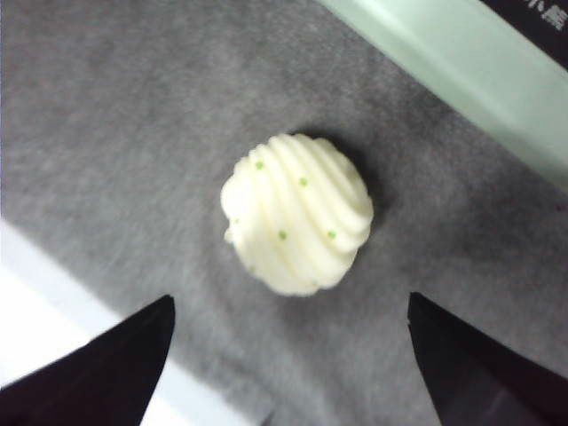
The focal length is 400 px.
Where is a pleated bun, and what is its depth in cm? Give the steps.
Pixel: (297, 214)
Edges: (236, 163), (353, 262)
Size in pixels = sqrt((353 - 236)^2 + (262 - 163)^2) = 153 px
Actual size: about 5.5 cm
Distance from the camera = focal length * actual size / size in pixels = 400 * 5.5 / 153 = 14.4 cm
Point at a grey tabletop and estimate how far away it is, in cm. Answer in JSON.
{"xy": [107, 133], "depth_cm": 16.8}
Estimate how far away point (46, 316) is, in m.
0.181
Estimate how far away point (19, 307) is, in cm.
18.3
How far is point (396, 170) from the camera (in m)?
0.155
